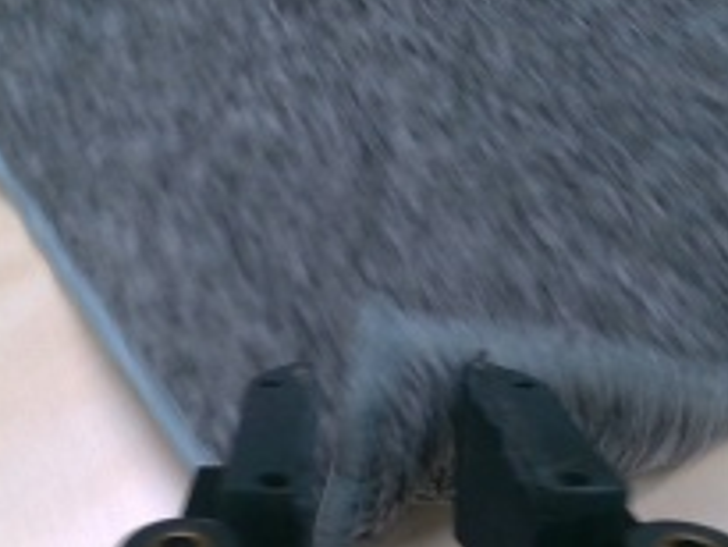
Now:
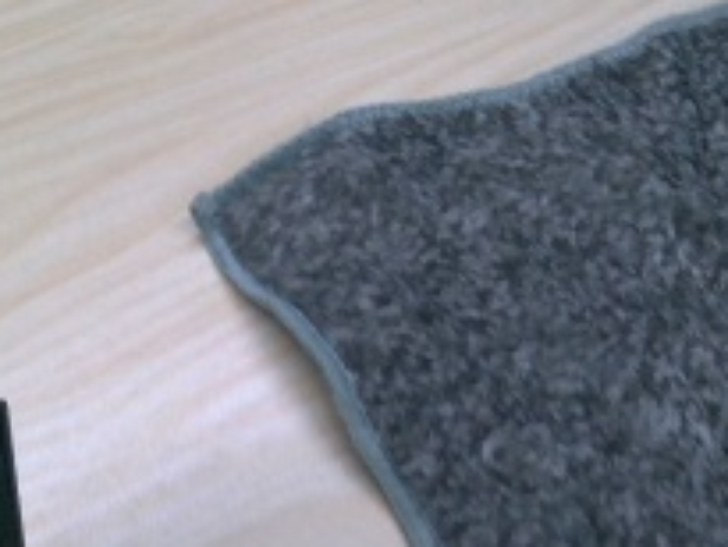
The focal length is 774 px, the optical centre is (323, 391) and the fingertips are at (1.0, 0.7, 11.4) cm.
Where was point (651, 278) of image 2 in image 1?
[255, 41]
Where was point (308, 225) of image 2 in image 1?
out of view
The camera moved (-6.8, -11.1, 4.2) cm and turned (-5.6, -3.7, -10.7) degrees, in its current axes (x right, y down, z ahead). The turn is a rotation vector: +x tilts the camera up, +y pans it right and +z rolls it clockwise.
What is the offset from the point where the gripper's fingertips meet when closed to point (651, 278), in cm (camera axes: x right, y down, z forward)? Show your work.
Match in image 1: (255, 41)
Lens distortion: small
With the camera's turn undone = (255, 41) rotated by (5.6, 3.7, 10.7) degrees = (379, -56)
Shift in y = -56 − 278 = -334 px
Pixels from centre = -56 − 391 = -447 px
Depth = (focal length × move down − pixels from centre × move ahead) ÷ shift = (774 × (-11.1) − (-447) × 4.2) ÷ (-334) = (-8591.4 − (-1877.4)) ÷ (-334) = -6714 ÷ (-334) = 20.1 cm
Right of the camera = (x − centre x) × depth ÷ focal length = (651 − 323) × 20.1 ÷ 774 = 8.5 cm
Down from the camera = (y − centre y) × depth ÷ focal length = (278 − 391) × 20.1 ÷ 774 = -2.9 cm
From the fingertips = (right, down, depth) − fingertips = (8.5, -2.9, 20.1) − (1.0, 0.7, 11.4) = (7.5, -3.6, 8.7) cm
Between the fingers? no
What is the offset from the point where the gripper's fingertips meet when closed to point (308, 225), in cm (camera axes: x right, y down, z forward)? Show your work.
Match in image 1: out of view, so can't triangulate
Depth by eye ≈ 19.6 cm
Right of the camera = (x − centre x) × depth ÷ focal length = (308 − 323) × 19.6 ÷ 774 = -0.4 cm
Down from the camera = (y − centre y) × depth ÷ focal length = (225 − 391) × 19.6 ÷ 774 = -4.2 cm
From the fingertips = (right, down, depth) − fingertips = (-0.4, -4.2, 19.6) − (1.0, 0.7, 11.4) = (-1.4, -4.9, 8.2) cm
Between the fingers? no
